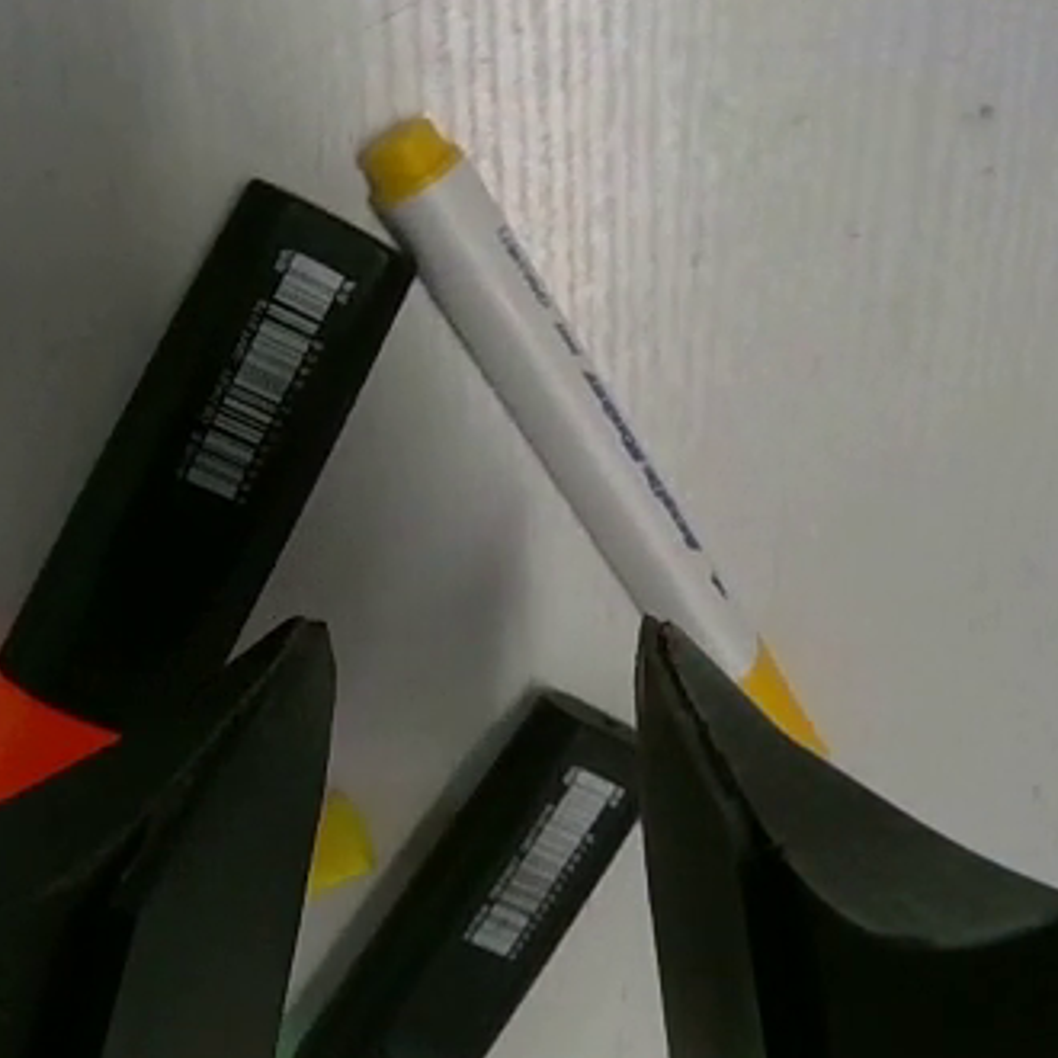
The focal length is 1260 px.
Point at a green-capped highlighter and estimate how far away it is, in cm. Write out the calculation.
Pixel: (392, 1049)
Edge pixels: (368, 942), (500, 1033)
Span in the image = √((500 - 368)² + (1033 - 942)²) = 160 px
True span ≈ 2.5 cm
Distance from the camera = focal length · true span / span in the image = 1260 · 2.5 / 160 = 19.7 cm
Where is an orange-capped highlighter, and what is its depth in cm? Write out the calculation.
Pixel: (165, 553)
Edge pixels: (80, 498), (261, 588)
Span in the image = √((261 - 80)² + (588 - 498)²) = 202 px
True span ≈ 2.6 cm
Distance from the camera = focal length · true span / span in the image = 1260 · 2.6 / 202 = 16.2 cm
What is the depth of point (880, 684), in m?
0.207
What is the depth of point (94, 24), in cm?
15.2
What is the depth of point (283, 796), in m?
0.121
